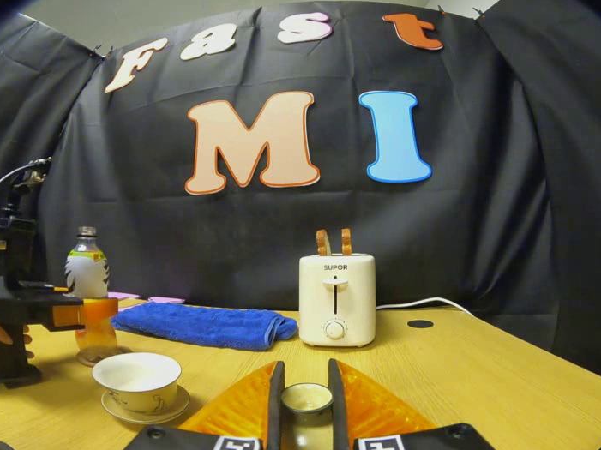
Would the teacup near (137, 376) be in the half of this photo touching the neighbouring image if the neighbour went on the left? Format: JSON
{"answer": "yes"}

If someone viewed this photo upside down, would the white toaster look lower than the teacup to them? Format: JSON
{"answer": "yes"}

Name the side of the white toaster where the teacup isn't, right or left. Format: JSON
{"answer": "right"}

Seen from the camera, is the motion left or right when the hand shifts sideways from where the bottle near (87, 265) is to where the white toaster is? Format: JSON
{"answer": "right"}

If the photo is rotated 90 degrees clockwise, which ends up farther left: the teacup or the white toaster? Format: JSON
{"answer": "the teacup"}

